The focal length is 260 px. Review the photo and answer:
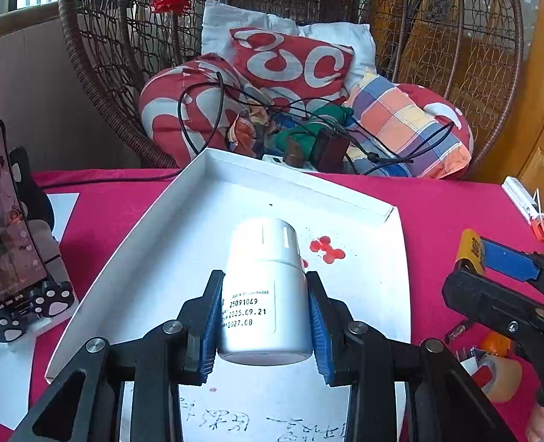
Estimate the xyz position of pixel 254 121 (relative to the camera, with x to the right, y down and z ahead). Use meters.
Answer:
(-0.032, -0.188, 0.468)

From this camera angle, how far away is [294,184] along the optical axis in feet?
1.029

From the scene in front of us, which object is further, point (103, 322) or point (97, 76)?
point (97, 76)

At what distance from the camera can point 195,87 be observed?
1.130 feet

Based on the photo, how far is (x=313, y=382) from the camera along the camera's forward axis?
7.19 inches

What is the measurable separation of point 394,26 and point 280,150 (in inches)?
26.68

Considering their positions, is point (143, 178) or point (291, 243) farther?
point (143, 178)

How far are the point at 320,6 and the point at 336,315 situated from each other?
100.5cm

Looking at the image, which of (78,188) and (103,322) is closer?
(103,322)

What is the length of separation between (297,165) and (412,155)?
0.269 meters

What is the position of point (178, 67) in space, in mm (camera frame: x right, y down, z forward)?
(-159, -264, 372)

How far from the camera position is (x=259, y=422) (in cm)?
15.3

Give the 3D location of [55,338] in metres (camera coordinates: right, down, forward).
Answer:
(-0.190, 0.106, 0.154)

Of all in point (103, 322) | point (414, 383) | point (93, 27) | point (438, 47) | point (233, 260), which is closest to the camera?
point (414, 383)

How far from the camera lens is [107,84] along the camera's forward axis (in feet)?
0.982

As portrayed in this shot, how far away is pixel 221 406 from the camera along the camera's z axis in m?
0.158

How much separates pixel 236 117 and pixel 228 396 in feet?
1.245

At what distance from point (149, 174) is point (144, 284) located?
16.3 centimetres

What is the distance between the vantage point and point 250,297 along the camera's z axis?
8.7 cm

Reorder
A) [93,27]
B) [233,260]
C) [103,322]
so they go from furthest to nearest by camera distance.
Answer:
1. [93,27]
2. [103,322]
3. [233,260]

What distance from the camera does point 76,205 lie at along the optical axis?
0.840ft

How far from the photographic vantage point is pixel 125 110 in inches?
13.10

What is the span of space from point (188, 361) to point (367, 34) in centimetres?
96.4
